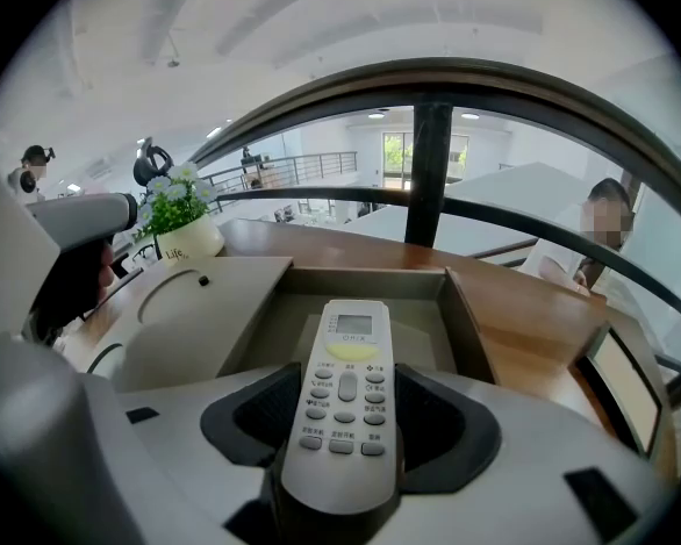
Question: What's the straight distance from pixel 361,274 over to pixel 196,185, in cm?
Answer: 28.9 centimeters

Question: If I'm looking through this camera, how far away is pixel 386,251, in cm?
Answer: Estimated at 26.1 centimeters.

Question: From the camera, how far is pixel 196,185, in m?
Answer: It's 0.220 meters away.

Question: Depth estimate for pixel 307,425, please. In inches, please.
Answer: I'd estimate 2.7 inches.

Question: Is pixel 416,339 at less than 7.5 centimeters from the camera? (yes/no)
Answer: No

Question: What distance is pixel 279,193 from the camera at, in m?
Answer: 0.490 meters or so.

